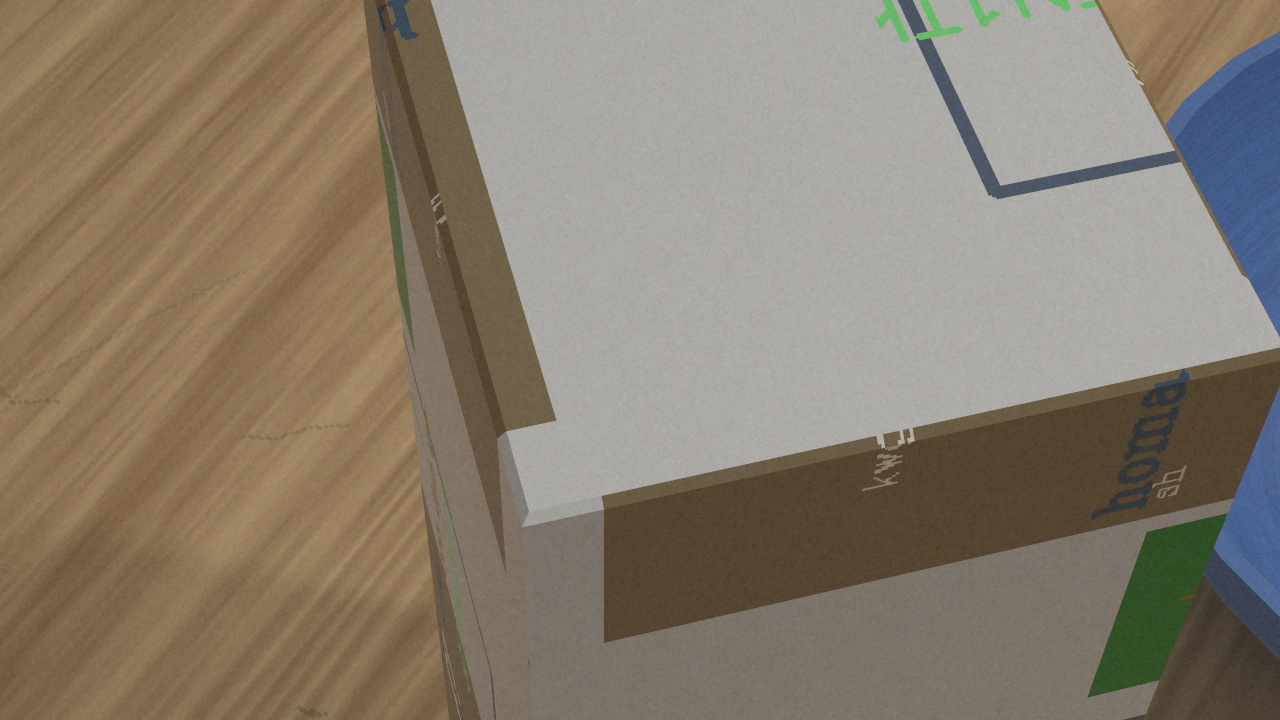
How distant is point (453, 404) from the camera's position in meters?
0.22

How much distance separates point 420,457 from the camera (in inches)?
11.44

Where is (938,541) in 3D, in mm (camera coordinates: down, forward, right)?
(16, 202, 26)

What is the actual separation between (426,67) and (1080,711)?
0.314 ft

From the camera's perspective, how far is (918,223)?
0.20 metres

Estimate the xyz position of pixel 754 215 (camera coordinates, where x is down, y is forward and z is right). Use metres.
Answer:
(-0.013, 0.200, 0.010)

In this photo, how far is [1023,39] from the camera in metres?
0.21

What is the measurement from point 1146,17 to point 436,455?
27.4 centimetres

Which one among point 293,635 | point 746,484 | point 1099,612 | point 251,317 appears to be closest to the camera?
point 746,484

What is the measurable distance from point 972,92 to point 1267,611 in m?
0.16

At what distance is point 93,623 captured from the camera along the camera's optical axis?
0.40 meters

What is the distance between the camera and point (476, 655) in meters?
0.26

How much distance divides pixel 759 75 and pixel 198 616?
0.22 metres

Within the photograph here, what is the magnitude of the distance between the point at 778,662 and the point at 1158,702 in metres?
0.20

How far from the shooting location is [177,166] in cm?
45.9

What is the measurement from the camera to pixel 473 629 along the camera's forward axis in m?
0.26

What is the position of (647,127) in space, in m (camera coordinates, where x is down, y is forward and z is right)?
(-0.021, 0.206, 0.001)

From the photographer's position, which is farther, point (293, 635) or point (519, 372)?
point (293, 635)

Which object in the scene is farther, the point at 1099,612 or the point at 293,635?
the point at 293,635

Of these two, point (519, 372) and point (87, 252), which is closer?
point (519, 372)

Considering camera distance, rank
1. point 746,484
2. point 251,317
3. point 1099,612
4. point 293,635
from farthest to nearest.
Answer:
1. point 251,317
2. point 293,635
3. point 1099,612
4. point 746,484

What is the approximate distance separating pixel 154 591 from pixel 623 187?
22.3cm

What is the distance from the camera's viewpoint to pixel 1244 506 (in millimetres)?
402
